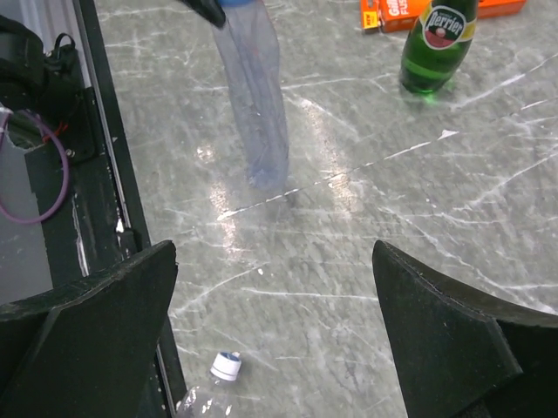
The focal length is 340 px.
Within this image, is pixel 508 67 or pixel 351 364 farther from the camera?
pixel 508 67

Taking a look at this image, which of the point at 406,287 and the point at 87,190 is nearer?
the point at 406,287

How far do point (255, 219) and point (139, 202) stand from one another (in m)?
0.171

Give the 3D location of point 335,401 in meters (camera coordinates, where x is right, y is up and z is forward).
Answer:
(0.058, -0.227, 0.397)

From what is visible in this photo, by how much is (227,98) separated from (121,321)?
43.4 cm

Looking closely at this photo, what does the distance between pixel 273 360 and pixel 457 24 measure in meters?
0.414

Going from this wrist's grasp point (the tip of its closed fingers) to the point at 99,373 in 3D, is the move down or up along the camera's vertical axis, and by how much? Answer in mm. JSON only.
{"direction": "down", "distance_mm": 25}

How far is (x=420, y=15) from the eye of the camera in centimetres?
35.4

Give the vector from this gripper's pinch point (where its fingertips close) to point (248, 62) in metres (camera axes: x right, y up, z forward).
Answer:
(-0.020, 0.119, 0.089)

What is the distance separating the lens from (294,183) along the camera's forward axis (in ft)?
1.484

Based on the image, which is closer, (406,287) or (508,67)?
(406,287)

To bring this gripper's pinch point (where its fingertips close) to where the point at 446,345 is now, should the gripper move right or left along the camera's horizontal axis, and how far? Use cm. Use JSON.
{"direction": "right", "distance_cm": 4.3}

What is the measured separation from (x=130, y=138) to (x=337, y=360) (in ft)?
1.365

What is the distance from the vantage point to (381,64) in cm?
46.6

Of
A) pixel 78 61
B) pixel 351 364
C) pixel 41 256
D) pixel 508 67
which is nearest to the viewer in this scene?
pixel 351 364

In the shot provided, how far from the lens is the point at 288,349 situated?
1.363 ft

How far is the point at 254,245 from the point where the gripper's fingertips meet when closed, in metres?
0.300

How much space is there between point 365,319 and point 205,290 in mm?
204

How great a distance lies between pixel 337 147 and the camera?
1.486 feet

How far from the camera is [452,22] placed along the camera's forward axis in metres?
0.325

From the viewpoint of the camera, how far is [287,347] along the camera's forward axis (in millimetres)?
416

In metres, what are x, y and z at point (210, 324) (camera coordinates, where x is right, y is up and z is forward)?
(-0.095, -0.149, 0.435)

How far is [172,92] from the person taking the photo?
0.506 meters

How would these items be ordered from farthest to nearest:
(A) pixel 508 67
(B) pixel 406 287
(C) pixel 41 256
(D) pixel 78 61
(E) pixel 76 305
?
(D) pixel 78 61, (C) pixel 41 256, (A) pixel 508 67, (B) pixel 406 287, (E) pixel 76 305

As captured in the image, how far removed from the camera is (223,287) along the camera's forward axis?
1.446ft

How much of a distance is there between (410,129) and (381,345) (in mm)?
271

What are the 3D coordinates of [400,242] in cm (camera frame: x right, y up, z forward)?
(14.1, -4.3, 42.0)
